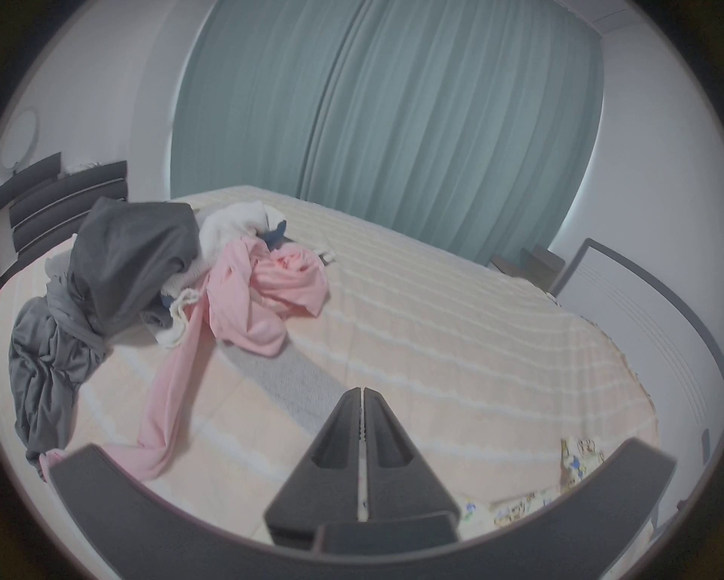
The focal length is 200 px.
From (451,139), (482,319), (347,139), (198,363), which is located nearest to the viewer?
(198,363)

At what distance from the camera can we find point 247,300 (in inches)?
7.21

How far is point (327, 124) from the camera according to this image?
942 mm

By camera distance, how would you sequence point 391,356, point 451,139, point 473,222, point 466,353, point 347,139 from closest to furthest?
point 391,356, point 466,353, point 451,139, point 347,139, point 473,222

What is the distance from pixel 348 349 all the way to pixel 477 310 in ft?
1.338

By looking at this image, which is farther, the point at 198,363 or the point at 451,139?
the point at 451,139

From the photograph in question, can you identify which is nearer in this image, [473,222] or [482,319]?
[482,319]

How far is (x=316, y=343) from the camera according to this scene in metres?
0.262

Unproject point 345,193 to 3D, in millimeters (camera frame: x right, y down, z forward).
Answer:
(-97, -602, 1150)

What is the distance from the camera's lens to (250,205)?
11.87 inches

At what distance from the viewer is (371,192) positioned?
3.652 feet

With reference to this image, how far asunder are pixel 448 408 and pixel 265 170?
1546 mm

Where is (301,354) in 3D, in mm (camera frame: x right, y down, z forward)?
(-72, 80, 227)

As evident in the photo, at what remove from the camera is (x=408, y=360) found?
28.2cm

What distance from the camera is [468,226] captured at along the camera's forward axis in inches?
43.53

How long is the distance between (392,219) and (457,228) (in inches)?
16.29

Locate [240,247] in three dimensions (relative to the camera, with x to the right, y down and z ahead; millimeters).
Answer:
(-143, -50, 206)

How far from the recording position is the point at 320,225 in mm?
676

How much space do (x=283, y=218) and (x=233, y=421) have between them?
36.7cm

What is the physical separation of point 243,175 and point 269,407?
1.583 meters

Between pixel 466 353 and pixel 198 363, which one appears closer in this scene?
pixel 198 363

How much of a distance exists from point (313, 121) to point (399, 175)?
627 millimetres

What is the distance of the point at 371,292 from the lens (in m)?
0.409
